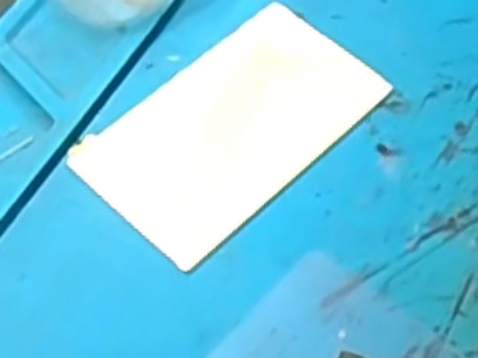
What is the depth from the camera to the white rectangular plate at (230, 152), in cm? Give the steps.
Edges: (122, 219), (327, 35)
True size parallel to the image plane ~ 7.4 cm
Size in the image = sqrt((327 - 122)**2 + (219 - 35)**2) = 275 px
Focal length ~ 930 px
Depth = focal length * true size / size in the image = 930 * 7.4 / 275 = 25.0 cm
